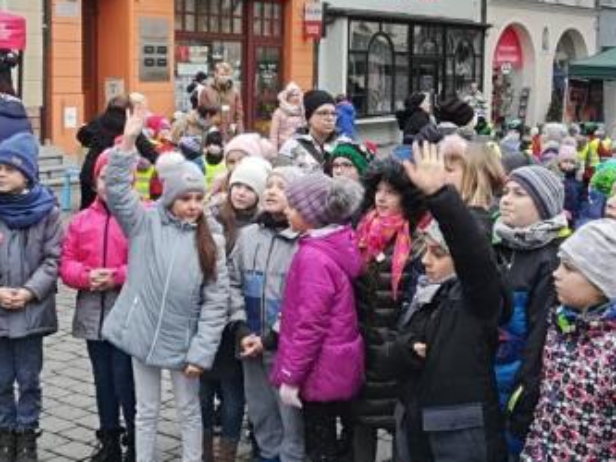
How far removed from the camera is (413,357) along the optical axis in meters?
3.53

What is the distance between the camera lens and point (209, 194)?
5622 mm

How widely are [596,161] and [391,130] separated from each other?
14799 mm

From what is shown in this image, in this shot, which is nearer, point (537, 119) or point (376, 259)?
point (376, 259)

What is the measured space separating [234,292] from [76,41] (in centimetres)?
1178

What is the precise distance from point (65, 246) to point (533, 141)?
8.16 metres

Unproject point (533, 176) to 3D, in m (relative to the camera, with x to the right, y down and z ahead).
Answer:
(0.95, -0.23, 3.84)

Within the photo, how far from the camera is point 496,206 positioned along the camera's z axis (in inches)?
195

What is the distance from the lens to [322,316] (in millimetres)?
3997

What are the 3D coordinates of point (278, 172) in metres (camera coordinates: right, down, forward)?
(-0.15, -0.30, 4.72)

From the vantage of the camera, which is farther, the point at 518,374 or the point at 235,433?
the point at 235,433

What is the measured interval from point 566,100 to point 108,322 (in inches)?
1102

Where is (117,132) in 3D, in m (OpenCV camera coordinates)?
(-1.60, -0.83, 7.72)

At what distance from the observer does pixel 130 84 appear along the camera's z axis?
16.3m

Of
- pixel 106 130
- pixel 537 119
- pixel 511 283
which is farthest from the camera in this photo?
pixel 537 119

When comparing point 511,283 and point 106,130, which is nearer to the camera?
point 511,283

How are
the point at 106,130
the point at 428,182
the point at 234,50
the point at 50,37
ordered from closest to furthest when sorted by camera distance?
the point at 428,182 → the point at 106,130 → the point at 50,37 → the point at 234,50

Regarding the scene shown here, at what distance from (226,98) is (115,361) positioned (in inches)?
274

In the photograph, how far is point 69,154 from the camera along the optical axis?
49.6ft

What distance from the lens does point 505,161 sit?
20.3ft

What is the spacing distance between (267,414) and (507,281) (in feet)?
4.98

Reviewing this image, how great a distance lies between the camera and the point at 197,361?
438cm

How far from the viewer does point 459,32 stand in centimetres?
2590
